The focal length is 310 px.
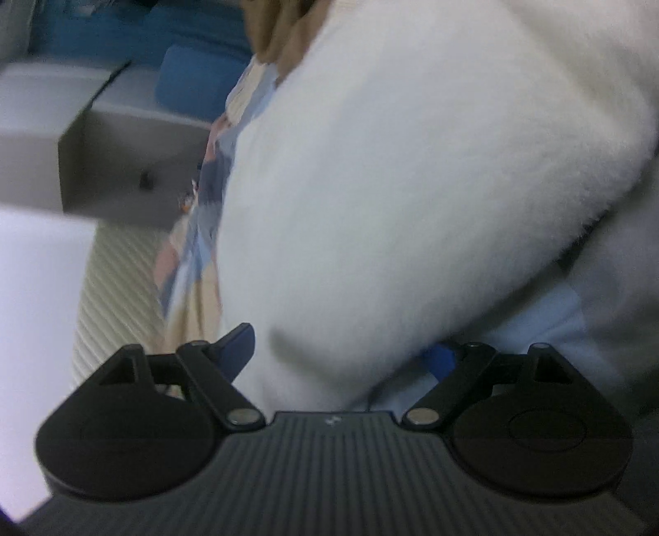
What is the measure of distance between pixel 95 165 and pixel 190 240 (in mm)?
1373

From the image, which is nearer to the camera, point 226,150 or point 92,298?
point 226,150

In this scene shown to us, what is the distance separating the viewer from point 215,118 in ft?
5.12

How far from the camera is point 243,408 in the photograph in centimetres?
6.1

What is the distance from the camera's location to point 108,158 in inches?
59.07

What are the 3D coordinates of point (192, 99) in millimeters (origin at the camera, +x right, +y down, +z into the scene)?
(-808, -896, 1434)

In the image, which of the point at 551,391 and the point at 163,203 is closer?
the point at 551,391

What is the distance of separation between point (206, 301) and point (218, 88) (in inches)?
51.22

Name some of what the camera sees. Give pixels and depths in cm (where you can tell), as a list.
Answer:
- grey box (123,165): 158.1 cm
- patterned pastel cloth (197,231)

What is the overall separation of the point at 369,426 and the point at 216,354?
59 mm

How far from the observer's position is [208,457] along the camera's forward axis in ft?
0.14

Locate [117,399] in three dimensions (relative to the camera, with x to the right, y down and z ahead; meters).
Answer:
(-0.050, 0.033, 0.052)

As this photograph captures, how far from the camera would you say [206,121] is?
1567 millimetres

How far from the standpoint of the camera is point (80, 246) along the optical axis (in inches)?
52.70

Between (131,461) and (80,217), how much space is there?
1968mm

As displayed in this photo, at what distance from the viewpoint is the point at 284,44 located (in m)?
0.39

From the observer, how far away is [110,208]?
4.894ft

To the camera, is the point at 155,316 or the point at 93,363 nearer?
the point at 93,363
